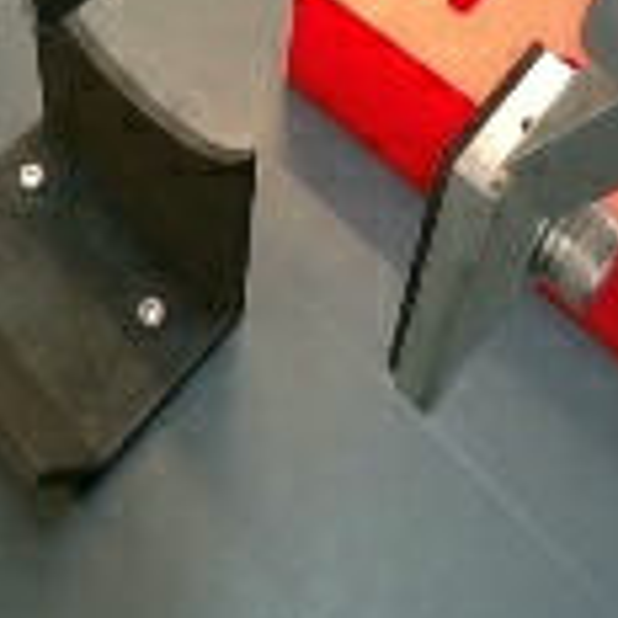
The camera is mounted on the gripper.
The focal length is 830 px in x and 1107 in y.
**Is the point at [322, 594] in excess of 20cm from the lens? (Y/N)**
Y

